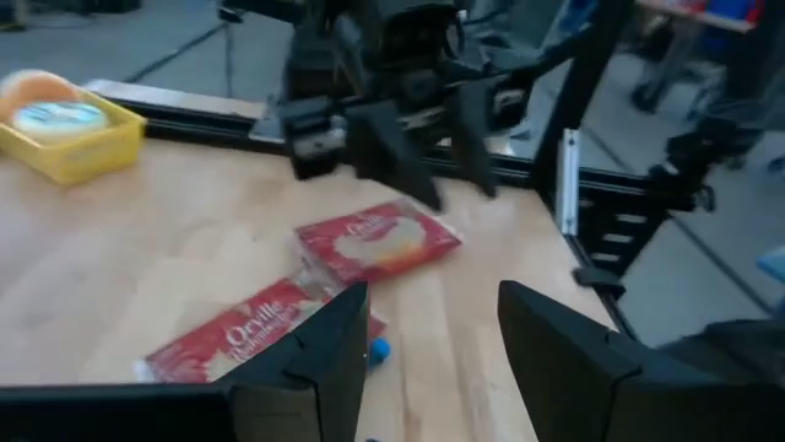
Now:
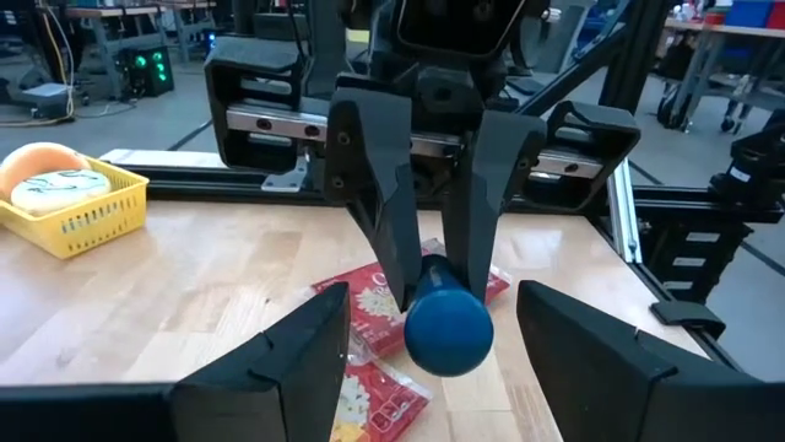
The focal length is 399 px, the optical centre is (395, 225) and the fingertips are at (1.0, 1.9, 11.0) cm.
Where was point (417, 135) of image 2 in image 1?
[407, 117]
